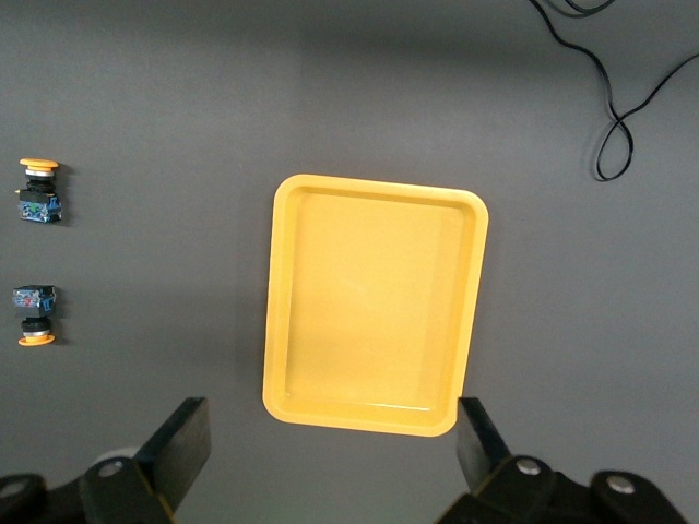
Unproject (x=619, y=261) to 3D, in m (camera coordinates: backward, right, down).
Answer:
(-0.547, 0.348, -0.003)

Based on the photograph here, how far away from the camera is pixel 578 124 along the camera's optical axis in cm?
51.8

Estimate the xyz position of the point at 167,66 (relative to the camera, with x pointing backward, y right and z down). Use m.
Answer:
(-0.524, -0.232, -0.247)

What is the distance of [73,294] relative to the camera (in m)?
0.584

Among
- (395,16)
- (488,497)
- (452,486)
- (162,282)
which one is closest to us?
(488,497)

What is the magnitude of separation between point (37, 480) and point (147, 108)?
1.755 feet

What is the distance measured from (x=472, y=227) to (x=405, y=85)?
193mm

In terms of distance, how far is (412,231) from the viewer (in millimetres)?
547

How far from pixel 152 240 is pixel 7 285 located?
0.734 feet

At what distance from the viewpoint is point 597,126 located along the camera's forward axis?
0.518 meters

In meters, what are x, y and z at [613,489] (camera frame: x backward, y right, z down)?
(-0.093, 0.058, 0.050)

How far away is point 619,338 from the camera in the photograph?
56.5cm

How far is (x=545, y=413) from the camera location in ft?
1.930

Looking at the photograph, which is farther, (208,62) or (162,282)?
(162,282)

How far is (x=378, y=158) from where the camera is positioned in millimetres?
535

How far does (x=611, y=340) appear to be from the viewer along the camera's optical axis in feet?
1.857

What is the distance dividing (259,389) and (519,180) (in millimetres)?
450

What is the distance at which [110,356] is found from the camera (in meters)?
0.598

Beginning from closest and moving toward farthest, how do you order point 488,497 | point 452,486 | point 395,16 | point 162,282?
point 488,497
point 395,16
point 162,282
point 452,486

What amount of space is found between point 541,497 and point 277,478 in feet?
2.010

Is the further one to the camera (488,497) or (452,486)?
(452,486)

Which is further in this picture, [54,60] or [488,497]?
[54,60]

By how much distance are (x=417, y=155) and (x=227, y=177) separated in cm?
24.5
